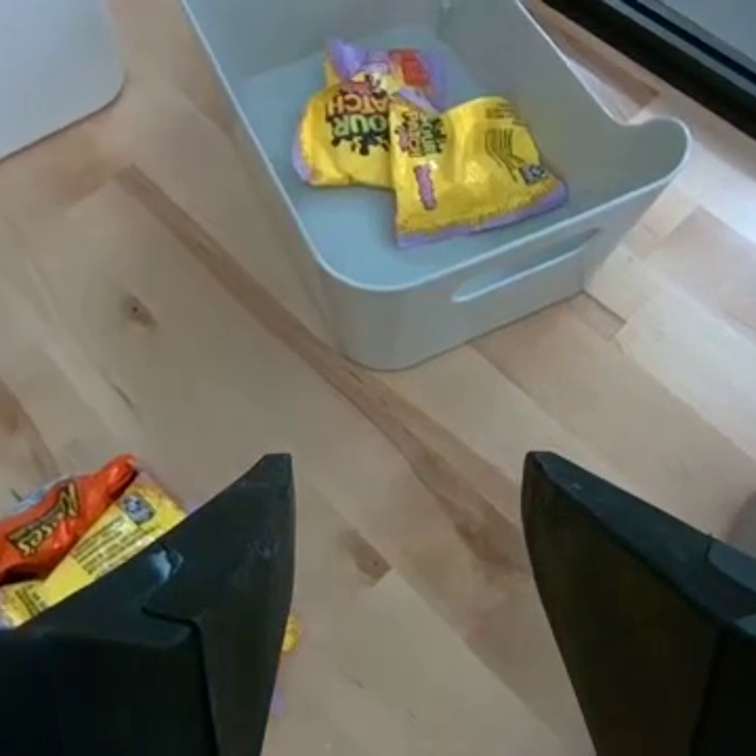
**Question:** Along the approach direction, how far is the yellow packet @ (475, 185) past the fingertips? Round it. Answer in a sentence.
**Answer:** Ignoring sideways offset, the yellow packet @ (475, 185) is ahead of the fingertips along the tool axis by 8 in.

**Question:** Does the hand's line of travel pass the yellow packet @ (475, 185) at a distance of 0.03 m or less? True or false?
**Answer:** False

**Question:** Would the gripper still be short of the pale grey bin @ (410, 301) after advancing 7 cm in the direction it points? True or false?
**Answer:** True

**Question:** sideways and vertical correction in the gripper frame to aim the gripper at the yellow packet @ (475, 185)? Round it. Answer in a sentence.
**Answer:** The alignment correction needed for the yellow packet @ (475, 185) in the end effector's frame is 2 in right and 1 in up.

